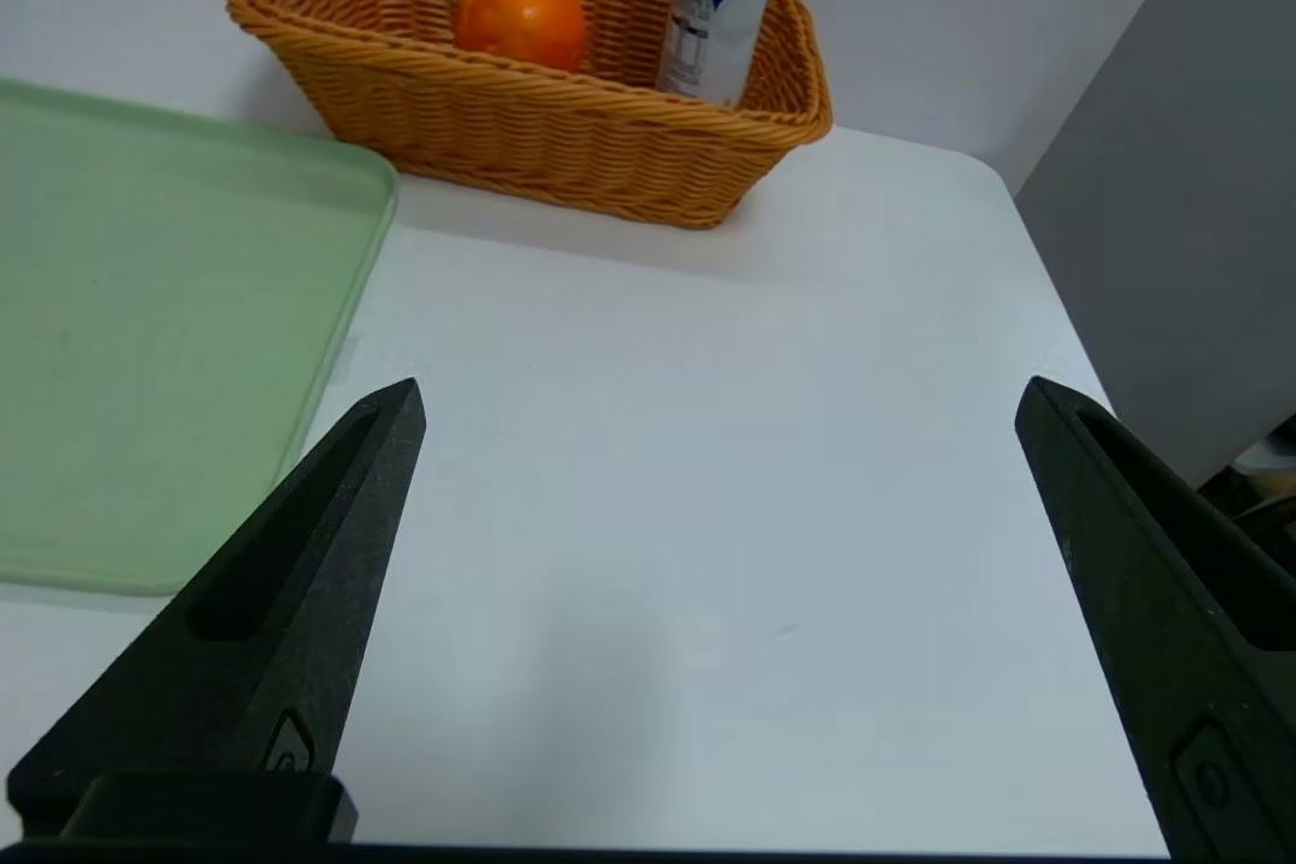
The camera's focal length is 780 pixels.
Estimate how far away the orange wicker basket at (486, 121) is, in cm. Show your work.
Real size: about 26.0 cm
Edges: (321, 114), (831, 114)
Apparent size = 831 - 321 = 510 px
Depth = focal length * real size / apparent size = 780 * 26.0 / 510 = 39.8 cm
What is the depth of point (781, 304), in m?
0.427
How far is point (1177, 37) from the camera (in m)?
0.590
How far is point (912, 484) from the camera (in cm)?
36.2
